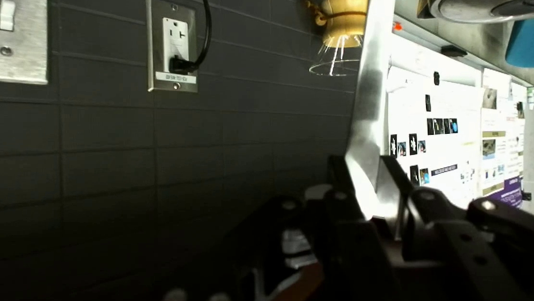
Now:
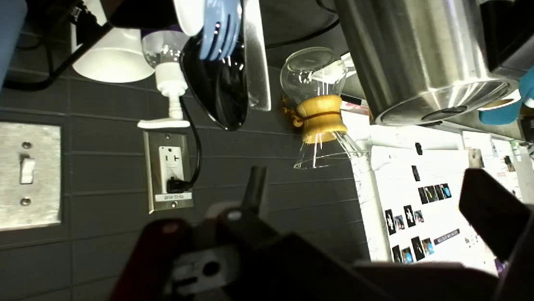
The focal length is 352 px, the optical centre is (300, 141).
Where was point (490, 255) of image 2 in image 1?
[480, 194]
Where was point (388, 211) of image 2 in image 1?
[393, 136]
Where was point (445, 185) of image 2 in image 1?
[454, 120]
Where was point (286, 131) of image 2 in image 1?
[306, 29]
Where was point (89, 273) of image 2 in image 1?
[80, 142]
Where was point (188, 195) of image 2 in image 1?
[192, 79]
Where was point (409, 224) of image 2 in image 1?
[411, 152]
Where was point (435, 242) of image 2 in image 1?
[432, 173]
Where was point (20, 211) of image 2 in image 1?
[0, 60]
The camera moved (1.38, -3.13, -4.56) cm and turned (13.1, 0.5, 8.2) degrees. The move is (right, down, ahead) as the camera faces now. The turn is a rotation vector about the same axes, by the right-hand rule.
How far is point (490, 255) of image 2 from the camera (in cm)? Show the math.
In image 1: (480, 194)
Lens distortion: small
Without the rotation = (480, 194) rotated by (-13.1, -0.5, -8.2) degrees = (498, 252)
Parallax in x = 498 - 490 = 8 px, too small to triangulate
Estimated depth ≈ 187.5 cm
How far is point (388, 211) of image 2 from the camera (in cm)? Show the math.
In image 1: (393, 136)
Lens distortion: small
Without the rotation = (393, 136) rotated by (-13.1, -0.5, -8.2) degrees = (396, 204)
Parallax in x = 396 - 388 = 8 px, too small to triangulate
Estimated depth ≈ 118.6 cm
